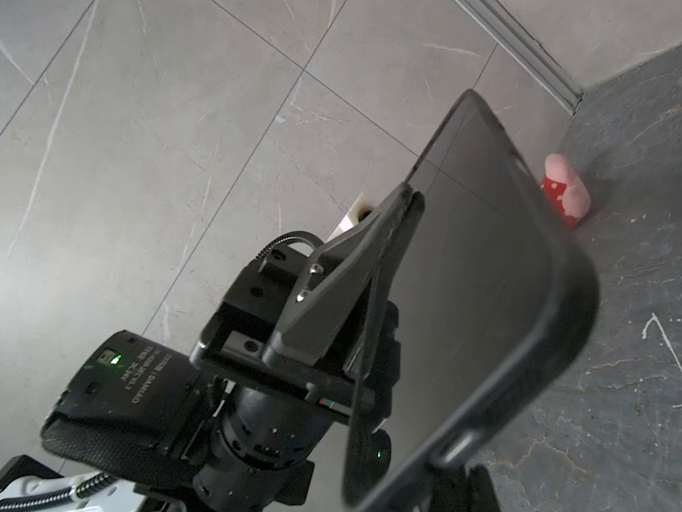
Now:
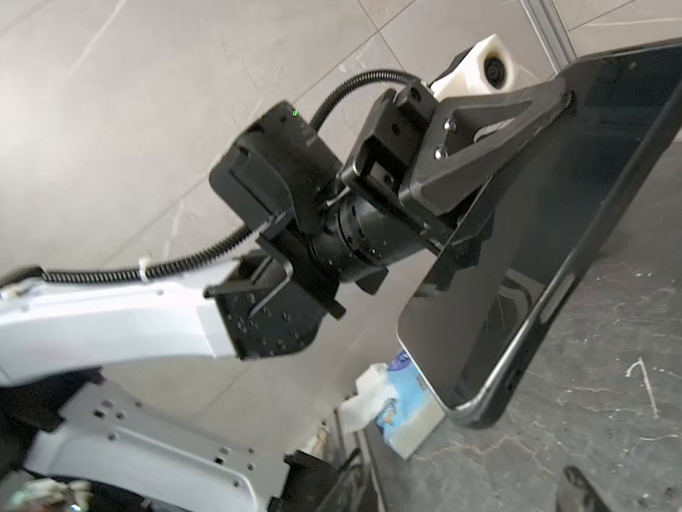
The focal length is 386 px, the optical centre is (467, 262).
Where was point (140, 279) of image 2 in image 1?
moved
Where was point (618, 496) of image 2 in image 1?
[662, 482]
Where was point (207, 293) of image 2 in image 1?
moved
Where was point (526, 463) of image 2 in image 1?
[560, 467]
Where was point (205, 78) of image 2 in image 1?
[151, 178]
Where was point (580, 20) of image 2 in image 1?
out of view
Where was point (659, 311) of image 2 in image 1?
[663, 254]
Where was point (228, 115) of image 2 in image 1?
[184, 205]
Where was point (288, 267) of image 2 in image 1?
moved
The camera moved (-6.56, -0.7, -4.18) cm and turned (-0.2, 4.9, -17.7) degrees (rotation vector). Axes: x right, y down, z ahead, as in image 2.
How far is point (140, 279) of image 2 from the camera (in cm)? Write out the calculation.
Match in image 1: it moved, so can't triangulate
Depth ~ 27.4 cm
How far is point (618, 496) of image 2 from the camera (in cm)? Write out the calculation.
Match in image 1: (662, 482)
Lens distortion: small, but non-square pixels can throw off triangulation
Depth ~ 34.2 cm
